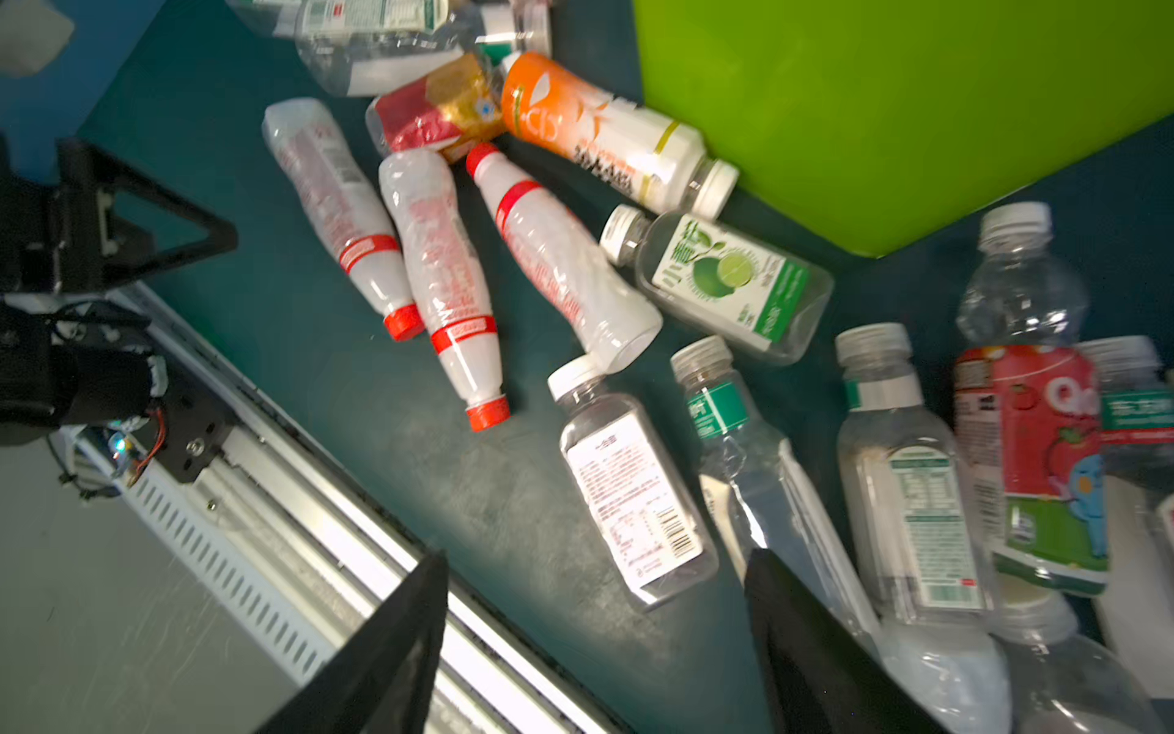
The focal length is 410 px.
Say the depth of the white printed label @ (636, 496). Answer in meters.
~0.271 meters

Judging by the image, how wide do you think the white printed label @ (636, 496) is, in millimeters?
~55 millimeters

